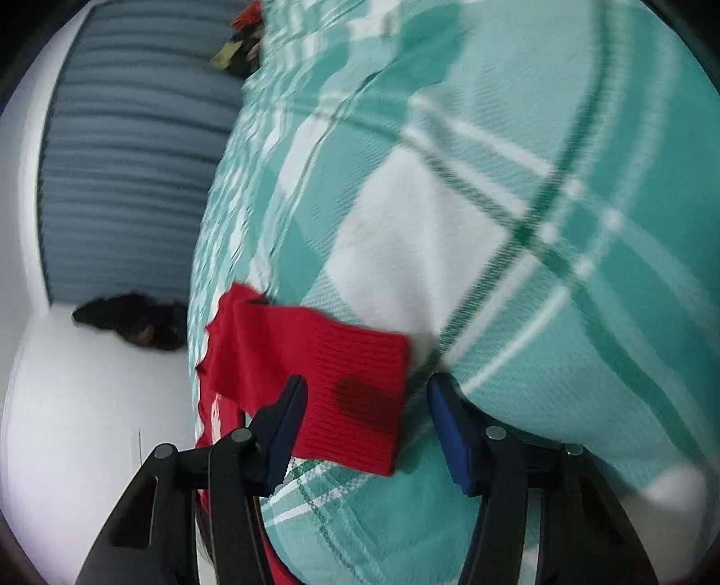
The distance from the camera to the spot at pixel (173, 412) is 192 cm.
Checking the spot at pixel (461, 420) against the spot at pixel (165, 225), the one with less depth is the spot at pixel (461, 420).
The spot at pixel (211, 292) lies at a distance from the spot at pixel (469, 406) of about 56 cm.
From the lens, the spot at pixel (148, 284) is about 224 cm away.
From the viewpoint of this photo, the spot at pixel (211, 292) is 52 cm away.
